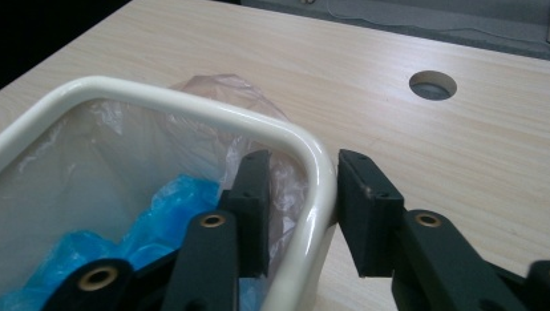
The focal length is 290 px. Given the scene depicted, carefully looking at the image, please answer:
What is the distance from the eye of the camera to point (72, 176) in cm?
16.8

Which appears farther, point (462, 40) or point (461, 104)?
point (462, 40)

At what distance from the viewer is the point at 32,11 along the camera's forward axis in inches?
33.48

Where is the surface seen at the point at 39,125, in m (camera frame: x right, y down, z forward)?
(-0.118, -0.015, 0.143)

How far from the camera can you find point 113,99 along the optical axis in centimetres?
15.2

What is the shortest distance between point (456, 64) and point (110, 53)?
19.00 inches

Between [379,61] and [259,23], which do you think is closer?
[379,61]

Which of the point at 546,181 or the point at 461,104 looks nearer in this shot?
the point at 546,181

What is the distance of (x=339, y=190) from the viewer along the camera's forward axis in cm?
9.4

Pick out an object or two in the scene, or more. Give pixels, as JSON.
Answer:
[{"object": "clear liner", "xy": [218, 88]}]

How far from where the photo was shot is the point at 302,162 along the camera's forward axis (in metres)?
0.097

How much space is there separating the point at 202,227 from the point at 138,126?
0.395ft

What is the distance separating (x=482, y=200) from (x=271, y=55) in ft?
0.955

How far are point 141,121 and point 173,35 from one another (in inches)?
13.72

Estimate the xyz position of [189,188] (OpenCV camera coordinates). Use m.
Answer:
(-0.051, 0.019, 0.171)

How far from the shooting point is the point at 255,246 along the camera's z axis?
76 mm

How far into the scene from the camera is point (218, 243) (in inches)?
2.43

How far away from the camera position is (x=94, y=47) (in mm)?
461
